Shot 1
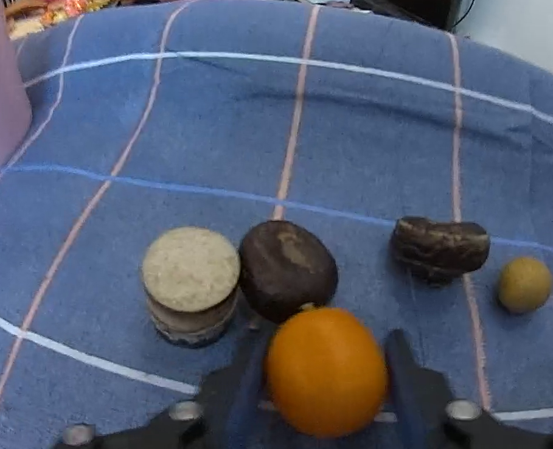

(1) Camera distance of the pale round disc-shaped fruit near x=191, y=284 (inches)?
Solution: 4.3 inches.
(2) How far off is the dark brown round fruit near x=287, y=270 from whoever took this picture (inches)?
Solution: 4.8 inches.
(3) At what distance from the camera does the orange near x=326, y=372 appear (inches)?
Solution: 3.5 inches.
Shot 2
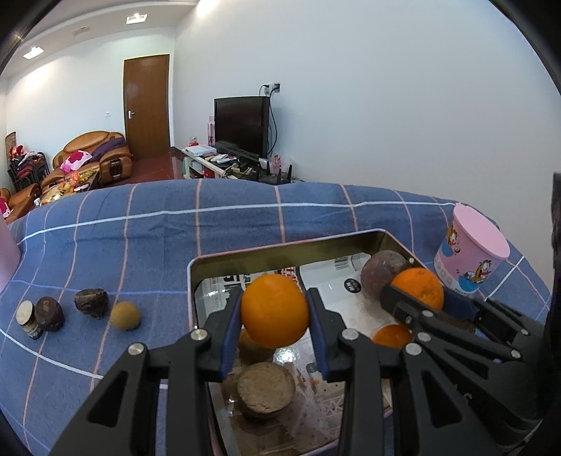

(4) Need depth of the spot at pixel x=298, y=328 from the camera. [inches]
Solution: 3.7 inches.
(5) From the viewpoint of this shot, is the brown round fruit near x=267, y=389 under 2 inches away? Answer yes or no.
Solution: No.
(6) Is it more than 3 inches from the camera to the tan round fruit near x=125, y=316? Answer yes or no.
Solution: Yes.
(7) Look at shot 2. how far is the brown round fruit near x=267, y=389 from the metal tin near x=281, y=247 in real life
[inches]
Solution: 4.6 inches.
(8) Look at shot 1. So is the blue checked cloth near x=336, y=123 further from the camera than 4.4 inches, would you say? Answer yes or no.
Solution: Yes.
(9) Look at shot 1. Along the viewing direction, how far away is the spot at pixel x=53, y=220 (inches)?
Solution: 6.2 inches.
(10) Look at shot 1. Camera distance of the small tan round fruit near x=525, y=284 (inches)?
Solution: 5.0 inches.
